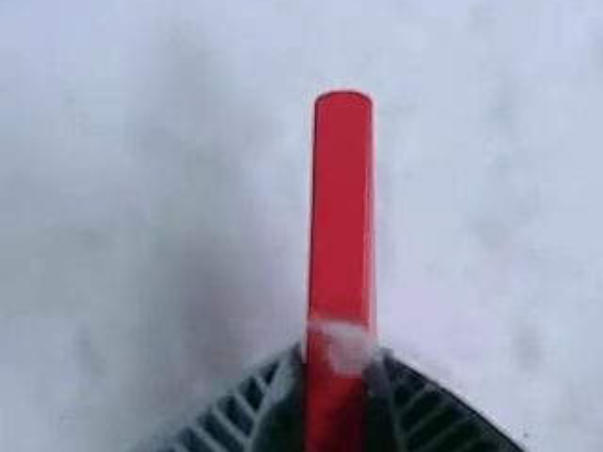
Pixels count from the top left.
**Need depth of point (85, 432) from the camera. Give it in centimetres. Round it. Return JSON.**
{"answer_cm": 16}

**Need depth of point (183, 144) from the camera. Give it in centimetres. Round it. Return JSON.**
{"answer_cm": 16}

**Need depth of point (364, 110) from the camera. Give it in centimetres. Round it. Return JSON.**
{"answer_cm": 13}

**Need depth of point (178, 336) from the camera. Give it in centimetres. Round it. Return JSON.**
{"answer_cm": 16}

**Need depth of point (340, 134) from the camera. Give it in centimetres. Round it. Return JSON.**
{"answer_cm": 13}

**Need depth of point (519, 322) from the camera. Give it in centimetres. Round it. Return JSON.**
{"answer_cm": 16}

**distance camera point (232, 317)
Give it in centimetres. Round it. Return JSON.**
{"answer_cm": 16}

